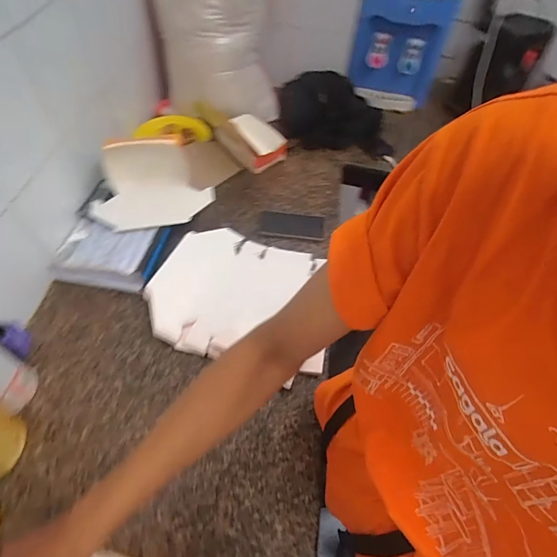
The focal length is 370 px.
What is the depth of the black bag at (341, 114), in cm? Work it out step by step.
Edges: (278, 105), (383, 117)
Real size ≈ 33.4 cm
Apparent size = √((383 − 278)² + (117 − 105)²) = 106 px
Depth = focal length × real size / apparent size = 370 × 33.4 / 106 = 116.6 cm
